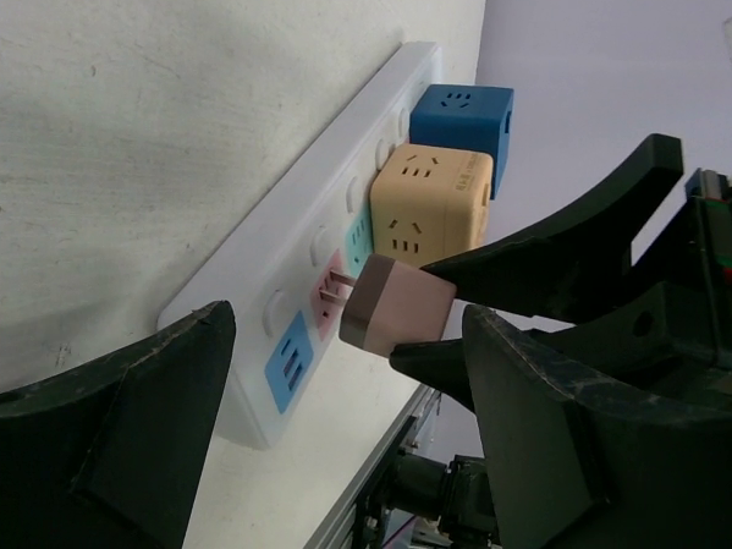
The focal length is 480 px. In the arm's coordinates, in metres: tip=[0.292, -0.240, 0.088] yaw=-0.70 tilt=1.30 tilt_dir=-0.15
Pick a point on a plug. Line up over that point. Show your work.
Plug: at (398, 303)
Going straight down, the gripper lands at: (346, 314)
Gap right in the picture ≈ 0.062 m
Gap up in the picture ≈ -0.025 m (measured in the arm's xy plane; from this camera angle, the point appears above the landing spot)
Picture right, in the arm's axes = (cos(yaw), sin(yaw)) = (cos(-0.70), sin(-0.70)) = (0.765, -0.644)
Picture up, in the arm's axes = (-sin(yaw), cos(yaw)) = (0.644, 0.765)
Move = gap right × picture right + gap up × picture up = 0.062 × (0.765, -0.644) + (-0.025) × (0.644, 0.765) = (0.031, -0.059) m
Goal = tip + move = (0.292, -0.240) + (0.031, -0.059) = (0.323, -0.299) m
Length of the move = √(0.031² + (-0.059)²) = 0.067 m
Lined up already (within 0.02 m)? 0.067 ≥ 0.02, so no
